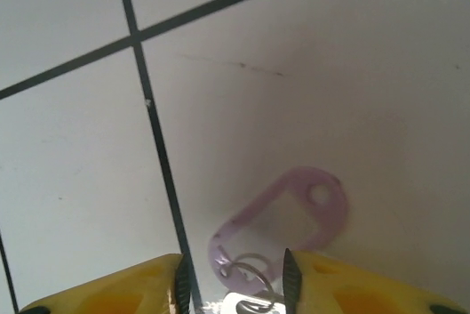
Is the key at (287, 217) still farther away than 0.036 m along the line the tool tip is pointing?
No
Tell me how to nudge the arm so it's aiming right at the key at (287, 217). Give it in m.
0.015 to the right, 0.006 up
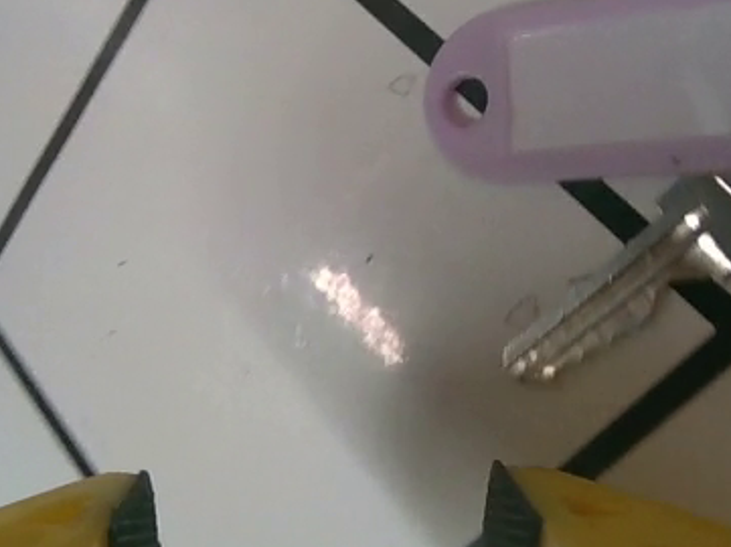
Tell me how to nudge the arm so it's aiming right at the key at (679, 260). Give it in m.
0.041 to the right, 0.027 up
